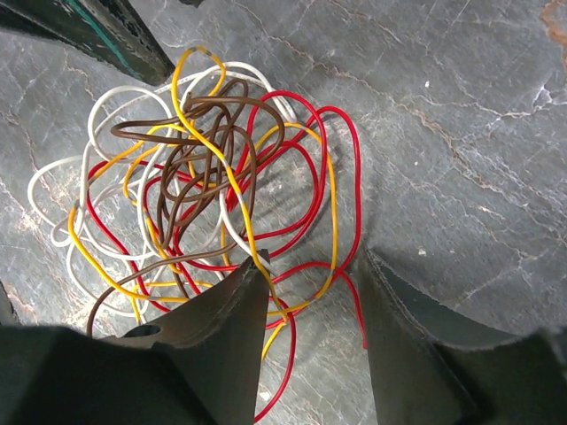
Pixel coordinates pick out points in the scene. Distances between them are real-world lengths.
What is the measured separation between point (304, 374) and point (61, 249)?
0.486 ft

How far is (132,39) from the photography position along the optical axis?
109 millimetres

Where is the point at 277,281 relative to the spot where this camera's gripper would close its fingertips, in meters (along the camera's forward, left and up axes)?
(0.017, 0.014, -0.012)

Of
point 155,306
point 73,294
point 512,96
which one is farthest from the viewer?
point 73,294

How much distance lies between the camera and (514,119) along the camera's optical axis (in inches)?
4.99

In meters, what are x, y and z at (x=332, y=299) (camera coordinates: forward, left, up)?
(0.158, -0.021, -0.036)

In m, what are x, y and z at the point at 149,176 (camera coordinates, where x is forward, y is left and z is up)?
(0.184, 0.062, 0.017)

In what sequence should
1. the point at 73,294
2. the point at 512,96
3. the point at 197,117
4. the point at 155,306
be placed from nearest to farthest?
the point at 512,96, the point at 197,117, the point at 155,306, the point at 73,294

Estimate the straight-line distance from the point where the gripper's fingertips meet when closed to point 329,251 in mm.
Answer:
11

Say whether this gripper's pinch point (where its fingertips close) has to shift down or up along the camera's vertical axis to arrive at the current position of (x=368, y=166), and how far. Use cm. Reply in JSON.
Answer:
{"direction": "up", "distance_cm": 3.6}

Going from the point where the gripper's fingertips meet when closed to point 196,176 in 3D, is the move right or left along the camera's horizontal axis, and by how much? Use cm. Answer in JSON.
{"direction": "left", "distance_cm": 4.7}

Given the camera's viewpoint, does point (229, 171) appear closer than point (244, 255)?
Yes

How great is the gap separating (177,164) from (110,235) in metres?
0.065

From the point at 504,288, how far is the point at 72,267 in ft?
0.692

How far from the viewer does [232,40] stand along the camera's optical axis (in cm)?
16.8

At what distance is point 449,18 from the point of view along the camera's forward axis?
0.133 meters

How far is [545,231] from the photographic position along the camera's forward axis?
0.411ft

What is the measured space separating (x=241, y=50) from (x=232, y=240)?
83mm

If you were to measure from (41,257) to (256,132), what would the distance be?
149 millimetres

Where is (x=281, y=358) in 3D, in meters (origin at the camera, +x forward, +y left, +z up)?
(0.170, 0.001, -0.065)

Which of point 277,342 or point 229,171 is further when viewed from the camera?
point 277,342

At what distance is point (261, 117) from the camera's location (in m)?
0.165

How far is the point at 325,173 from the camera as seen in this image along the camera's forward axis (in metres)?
0.155

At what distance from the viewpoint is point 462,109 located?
0.438ft

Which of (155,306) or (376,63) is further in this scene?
(155,306)

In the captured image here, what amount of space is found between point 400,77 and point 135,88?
0.124m

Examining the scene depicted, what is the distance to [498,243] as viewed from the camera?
0.132 meters
